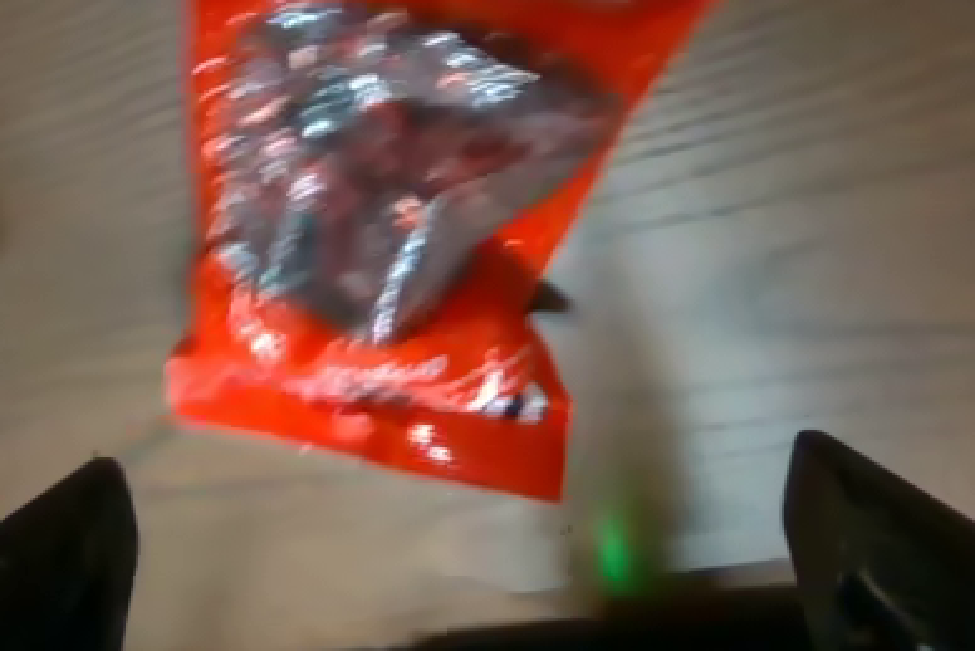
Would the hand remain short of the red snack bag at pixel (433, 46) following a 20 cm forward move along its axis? no
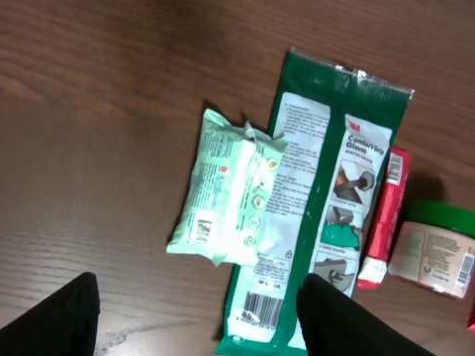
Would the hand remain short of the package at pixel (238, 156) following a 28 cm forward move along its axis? no
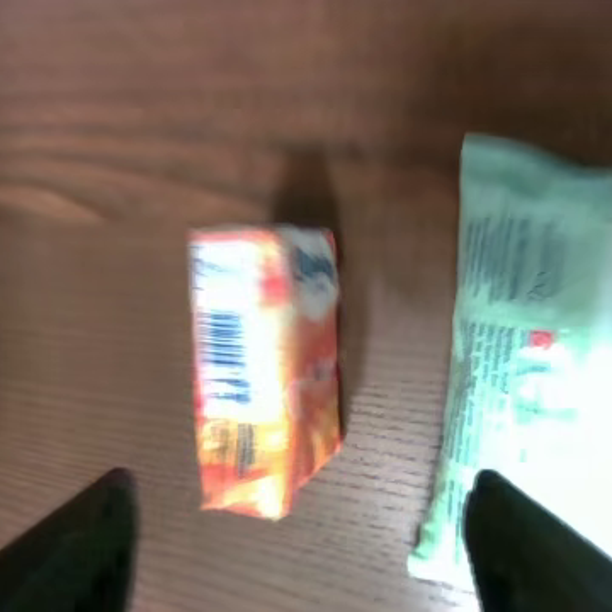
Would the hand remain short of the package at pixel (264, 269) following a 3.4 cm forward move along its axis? yes
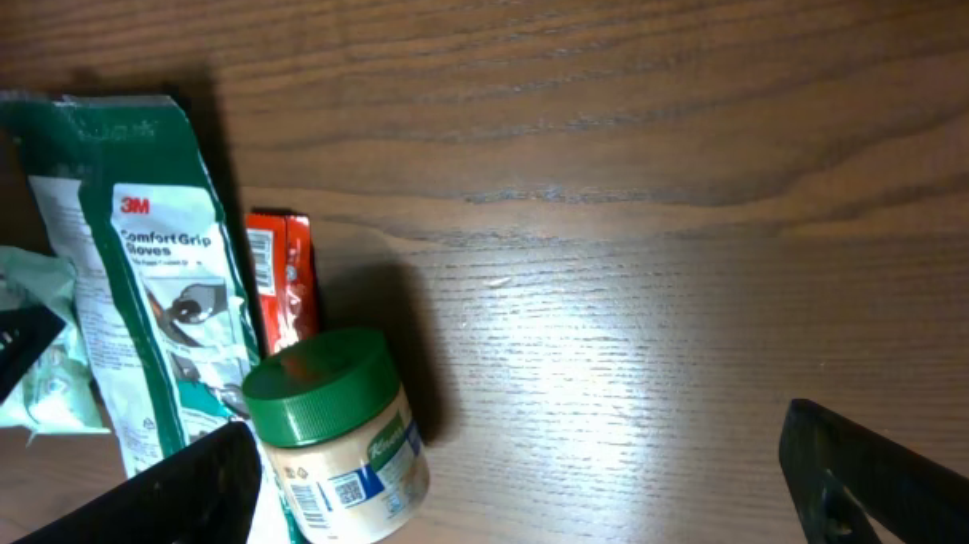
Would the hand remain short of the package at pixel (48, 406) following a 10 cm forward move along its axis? yes
